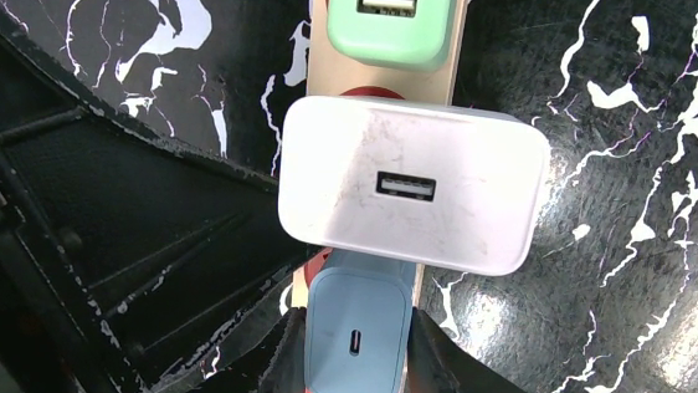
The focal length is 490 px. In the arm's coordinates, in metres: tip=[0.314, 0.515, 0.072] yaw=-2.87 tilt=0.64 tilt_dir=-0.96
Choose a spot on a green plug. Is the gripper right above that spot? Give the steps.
Green plug: at (391, 0)
Going straight down, the gripper lands at: (356, 321)
Gap right in the image ≈ 0.015 m
Gap up in the image ≈ 0.083 m
Image right, in the arm's axes = (cos(yaw), sin(yaw)) = (cos(-2.87), sin(-2.87)) = (-0.963, -0.268)
Image up, in the arm's axes = (-sin(yaw), cos(yaw)) = (0.268, -0.963)
Move = gap right × image right + gap up × image up = 0.015 × (-0.963, -0.268) + 0.083 × (0.268, -0.963) = (0.008, -0.084) m
New position = tip + move = (0.314, 0.515) + (0.008, -0.084) = (0.322, 0.431) m
Length of the move = √(0.008² + (-0.084)²) = 0.084 m
Lined up (within 0.02 m)? 0.084 ≥ 0.02, so no
